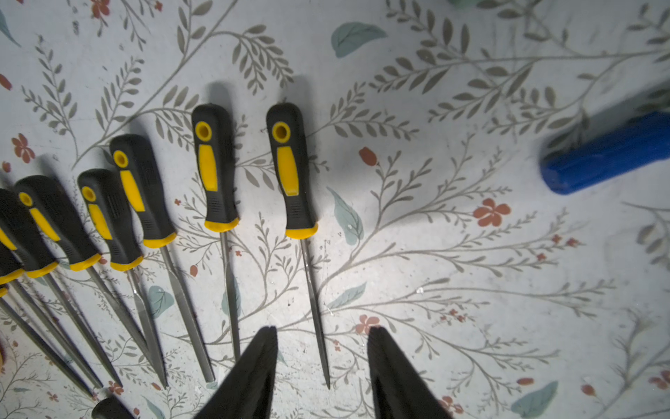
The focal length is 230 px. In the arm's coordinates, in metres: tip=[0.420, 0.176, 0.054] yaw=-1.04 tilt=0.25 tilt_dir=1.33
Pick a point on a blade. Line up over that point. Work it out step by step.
Blade: at (185, 306)
Spot straight below the gripper: (340, 273)
Offset right in the picture ~ -0.109 m
Offset up in the picture ~ -0.036 m
Picture right, in the arm's axes = (cos(yaw), sin(yaw)) = (cos(-1.04), sin(-1.04)) = (0.506, -0.862)
Picture up, in the arm's axes = (-sin(yaw), cos(yaw)) = (0.862, 0.506)
Move = offset right * picture right + offset up * picture up = -0.109 * (0.506, -0.862) + (-0.036) * (0.862, 0.506) = (-0.086, 0.076) m
Target = tip + move = (0.420, 0.176) + (-0.086, 0.076) = (0.334, 0.252) m
Length of the move = sqrt((-0.086)**2 + 0.076**2) = 0.115 m
Lined up to begin with (within 0.02 m)? 0.115 >= 0.02, so no
